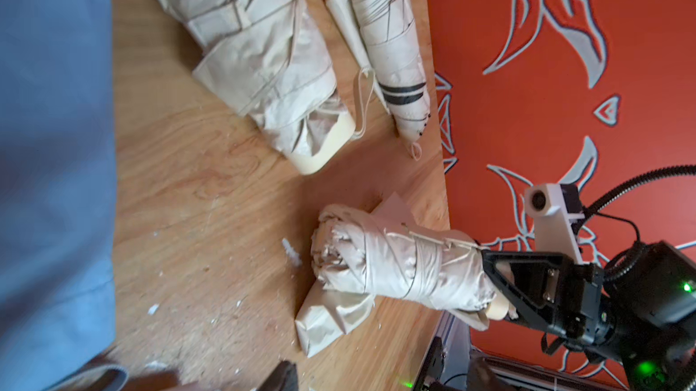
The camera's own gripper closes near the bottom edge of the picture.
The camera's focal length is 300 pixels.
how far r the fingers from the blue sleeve Roughly 13.0 cm.
